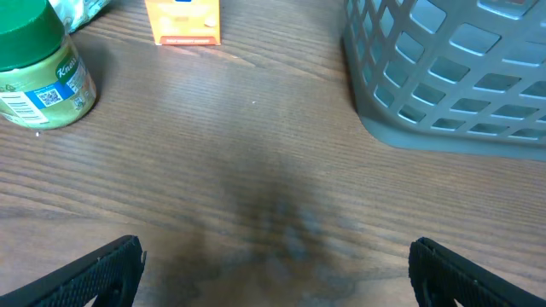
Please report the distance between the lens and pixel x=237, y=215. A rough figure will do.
20 cm.
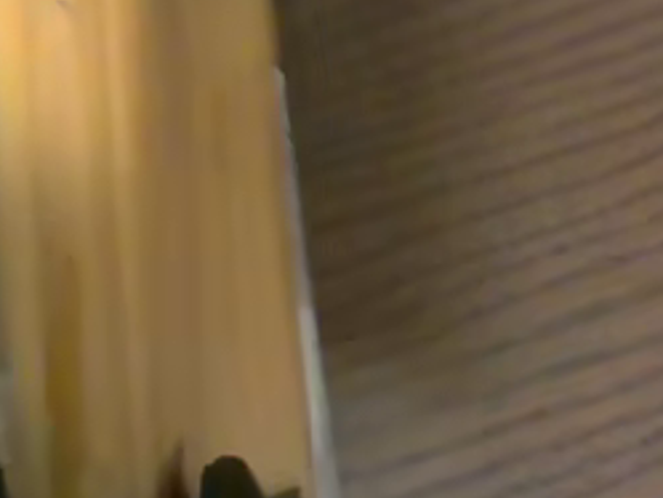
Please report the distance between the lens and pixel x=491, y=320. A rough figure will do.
14 cm.
